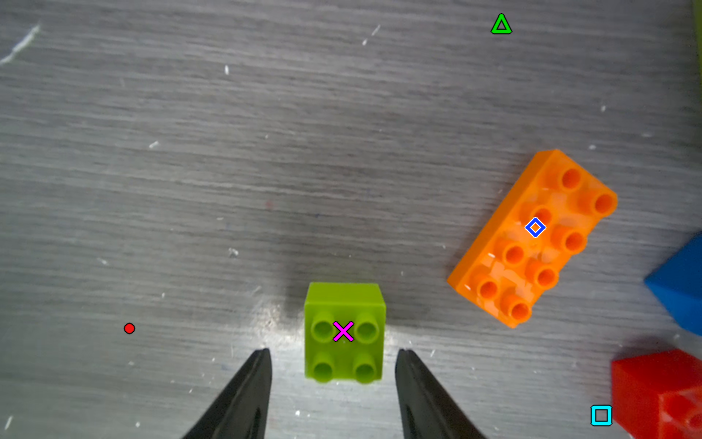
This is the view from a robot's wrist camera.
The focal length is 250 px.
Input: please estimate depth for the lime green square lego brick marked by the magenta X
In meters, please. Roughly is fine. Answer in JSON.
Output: {"value_m": 0.09}
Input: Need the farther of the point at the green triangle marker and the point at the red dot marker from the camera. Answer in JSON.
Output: {"value": "point at the red dot marker"}
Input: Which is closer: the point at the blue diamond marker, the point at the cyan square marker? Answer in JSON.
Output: {"value": "point at the blue diamond marker"}
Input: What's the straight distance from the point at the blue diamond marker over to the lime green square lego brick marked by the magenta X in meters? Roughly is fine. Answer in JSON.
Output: {"value_m": 0.08}
